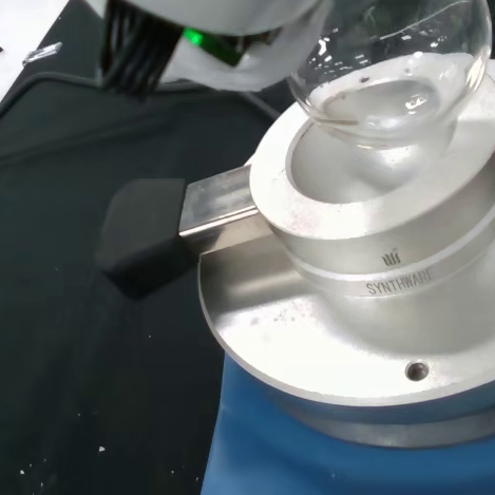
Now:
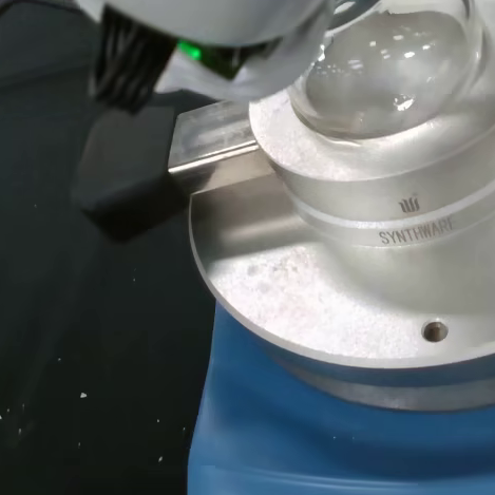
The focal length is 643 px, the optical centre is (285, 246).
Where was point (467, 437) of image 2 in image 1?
[454, 472]
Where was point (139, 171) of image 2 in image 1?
[153, 235]
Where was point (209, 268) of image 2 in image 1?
[216, 320]
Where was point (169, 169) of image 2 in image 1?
[180, 232]
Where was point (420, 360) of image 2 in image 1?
[405, 397]
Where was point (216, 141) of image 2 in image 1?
[221, 207]
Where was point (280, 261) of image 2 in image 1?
[279, 312]
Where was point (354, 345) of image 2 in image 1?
[346, 386]
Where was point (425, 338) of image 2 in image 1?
[409, 377]
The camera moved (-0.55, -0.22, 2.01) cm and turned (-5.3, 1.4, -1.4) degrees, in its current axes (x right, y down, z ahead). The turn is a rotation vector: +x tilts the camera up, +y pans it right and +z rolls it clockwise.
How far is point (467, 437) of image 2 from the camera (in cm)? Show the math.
In image 1: (454, 472)
Lens distortion: small
Corrected for the turn = (454, 472) rotated by (5.3, -1.4, 1.4) degrees = (428, 410)
Disparity in x = 428 − 467 = -39 px
Pixels from centre = 428 − 285 = 143 px
Depth = (focal length × move right − pixels from centre × move ahead) ÷ disparity = (643 × (-0.55) − 143 × 2.01) ÷ (-39) = (-353.65 − 287.43) ÷ (-39) = -641.08 ÷ (-39) = 16.4 cm
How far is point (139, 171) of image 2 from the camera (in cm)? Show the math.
In image 1: (153, 235)
Lens distortion: small
Corrected for the turn = (153, 235) rotated by (5.3, -1.4, 1.4) degrees = (137, 172)
Disparity in x = 137 − 139 = -2 px, too small to triangulate
Estimated depth ≈ 19.1 cm
